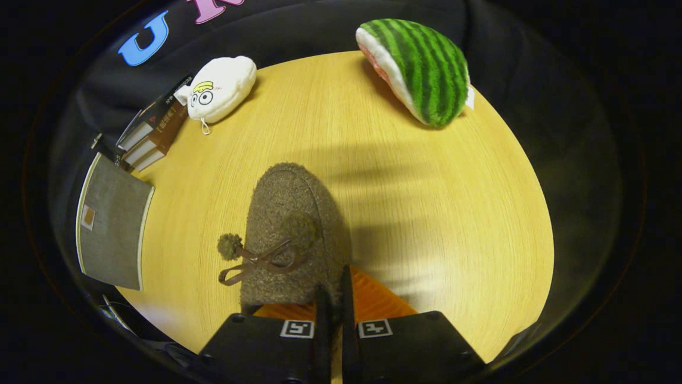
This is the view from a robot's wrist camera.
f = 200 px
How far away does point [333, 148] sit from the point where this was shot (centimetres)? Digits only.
22.8
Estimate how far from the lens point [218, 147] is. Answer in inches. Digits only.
11.1
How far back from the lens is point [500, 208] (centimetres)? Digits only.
15.7
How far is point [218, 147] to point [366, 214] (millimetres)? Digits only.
279
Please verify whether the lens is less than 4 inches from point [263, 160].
No
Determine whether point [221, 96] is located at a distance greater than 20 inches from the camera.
No
